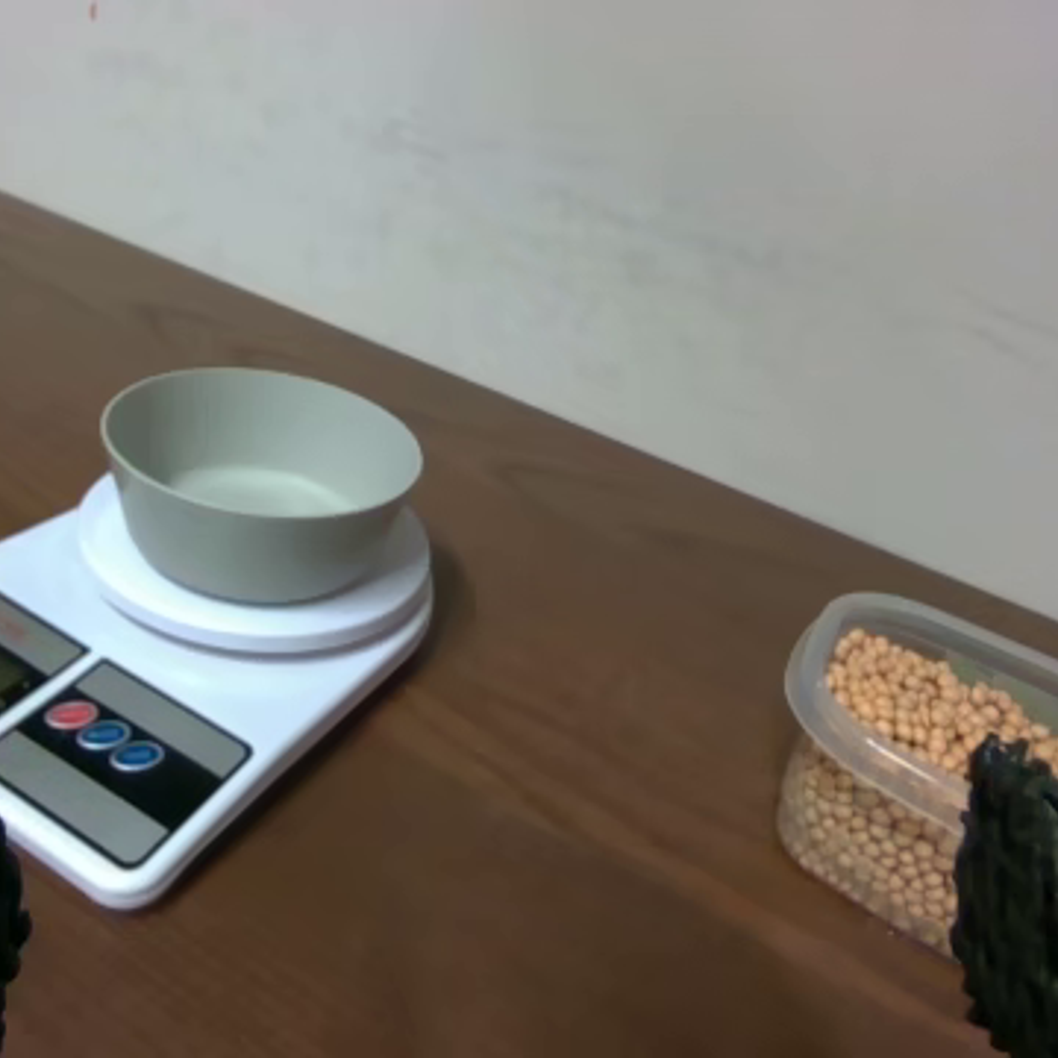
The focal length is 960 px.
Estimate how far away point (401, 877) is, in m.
0.305
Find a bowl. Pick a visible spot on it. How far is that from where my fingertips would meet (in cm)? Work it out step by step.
Where the fingertips would meet: pixel (464, 874), depth ≈ 9.5 cm
Bowl: pixel (263, 465), depth ≈ 41.5 cm
Forward = object depth - fingertip depth = 41.5 - 9.5 = 32.0 cm
Right of the fingertips ≈ -8.8 cm
Down from the fingertips ≈ -6.0 cm
Straight-line distance = sqrt(forward^2 + right^2 + down^2) = sqrt(32.0^2 + (-8.8)^2 + (-6.0)^2) = 33.7 cm
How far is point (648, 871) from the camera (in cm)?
32.6
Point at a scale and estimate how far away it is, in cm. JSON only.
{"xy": [133, 695], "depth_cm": 32.1}
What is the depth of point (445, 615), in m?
0.432
